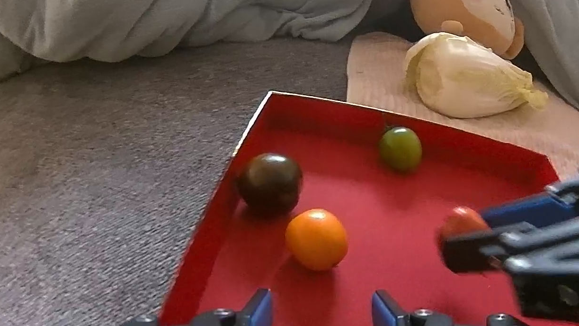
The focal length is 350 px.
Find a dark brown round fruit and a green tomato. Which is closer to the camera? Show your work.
Dark brown round fruit: at (270, 182), depth: about 19.2 cm
Green tomato: at (399, 146), depth: about 24.3 cm
Depths: 19.2 < 24.3
Answer: dark brown round fruit
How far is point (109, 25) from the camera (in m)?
0.267
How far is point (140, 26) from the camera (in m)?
0.289
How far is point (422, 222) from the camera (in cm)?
22.5
